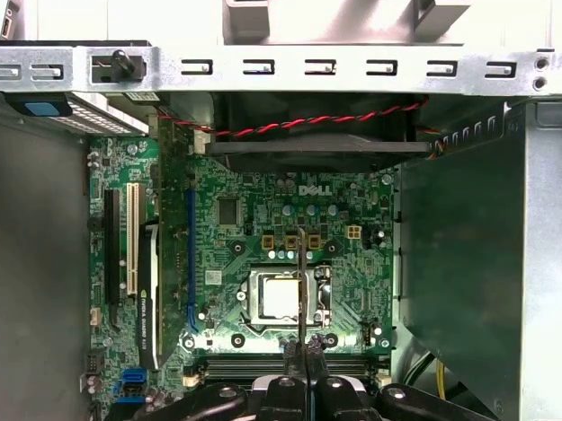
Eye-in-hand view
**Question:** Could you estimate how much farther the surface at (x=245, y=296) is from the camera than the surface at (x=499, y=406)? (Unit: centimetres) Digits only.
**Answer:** 12.4

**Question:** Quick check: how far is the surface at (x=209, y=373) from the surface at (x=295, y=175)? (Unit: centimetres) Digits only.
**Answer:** 17.3

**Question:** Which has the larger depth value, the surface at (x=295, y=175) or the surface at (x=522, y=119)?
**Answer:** surface at (x=295, y=175)

